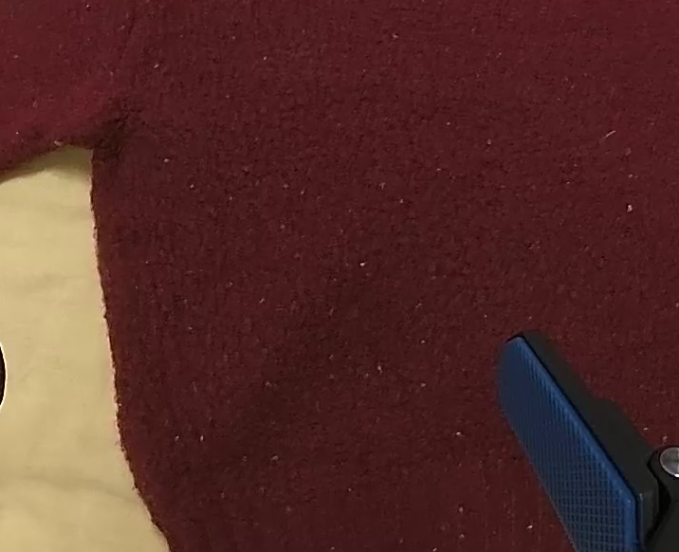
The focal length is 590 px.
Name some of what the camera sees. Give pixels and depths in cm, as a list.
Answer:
- yellow bedspread (17,472): 25.0 cm
- dark red knitted sweater (433,170): 28.8 cm

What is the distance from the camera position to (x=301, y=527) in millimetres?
251

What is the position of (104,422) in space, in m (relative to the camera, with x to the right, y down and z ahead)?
(-0.109, 0.074, 0.260)

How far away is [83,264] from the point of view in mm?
275

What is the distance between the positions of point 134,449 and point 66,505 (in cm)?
5.3

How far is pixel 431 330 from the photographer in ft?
0.89

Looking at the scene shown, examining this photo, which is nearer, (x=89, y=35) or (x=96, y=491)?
(x=96, y=491)

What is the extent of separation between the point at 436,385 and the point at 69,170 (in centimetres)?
21.8

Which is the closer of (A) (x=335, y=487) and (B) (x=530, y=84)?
(A) (x=335, y=487)

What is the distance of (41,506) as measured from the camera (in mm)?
248

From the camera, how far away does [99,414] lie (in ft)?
0.85

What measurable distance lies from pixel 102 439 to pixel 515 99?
0.28 metres

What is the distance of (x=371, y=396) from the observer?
0.27 metres

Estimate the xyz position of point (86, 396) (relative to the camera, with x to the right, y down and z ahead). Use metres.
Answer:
(-0.119, 0.063, 0.262)

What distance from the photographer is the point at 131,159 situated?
0.28 metres

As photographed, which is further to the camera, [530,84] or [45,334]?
[530,84]

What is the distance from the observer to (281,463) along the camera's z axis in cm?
25.6

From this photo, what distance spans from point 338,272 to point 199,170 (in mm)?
85
